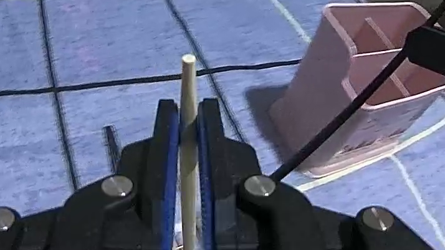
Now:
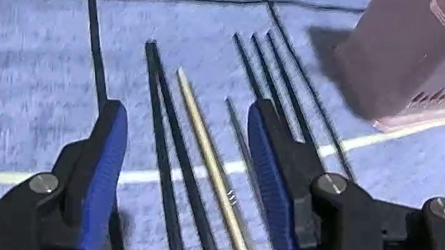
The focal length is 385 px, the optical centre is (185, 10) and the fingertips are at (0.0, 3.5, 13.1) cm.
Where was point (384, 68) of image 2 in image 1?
[316, 123]
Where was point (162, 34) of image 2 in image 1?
[118, 117]
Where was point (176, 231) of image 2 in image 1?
out of view
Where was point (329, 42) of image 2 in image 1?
[266, 101]
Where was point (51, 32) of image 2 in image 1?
[26, 128]
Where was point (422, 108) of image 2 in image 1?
[351, 154]
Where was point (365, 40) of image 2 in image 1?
[298, 99]
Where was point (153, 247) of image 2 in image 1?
out of view
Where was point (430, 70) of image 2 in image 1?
[348, 133]
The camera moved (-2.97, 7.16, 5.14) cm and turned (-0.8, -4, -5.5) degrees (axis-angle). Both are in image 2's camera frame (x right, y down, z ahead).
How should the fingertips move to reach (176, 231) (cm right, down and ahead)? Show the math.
Same point in image 1: out of view, so can't triangulate
Depth by eye ~ 18.7 cm
Right of the camera ~ -0.5 cm
Down from the camera ~ 12.2 cm
Offset = (right, down, depth) - fingertips = (-0.5, 12.2, 18.7) - (0.0, 3.5, 13.1) = (-0.5, 8.7, 5.6) cm
Between the fingers? no
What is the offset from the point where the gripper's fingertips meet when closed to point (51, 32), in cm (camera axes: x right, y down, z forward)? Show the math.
Same point in image 1: (26, 128)
Lens distortion: too large to triangulate
Depth by eye ~ 27.3 cm
Right of the camera ~ -9.9 cm
Down from the camera ~ 1.6 cm
Offset = (right, down, depth) - fingertips = (-9.9, 1.6, 27.3) - (0.0, 3.5, 13.1) = (-9.9, -1.9, 14.2) cm
Between the fingers? no
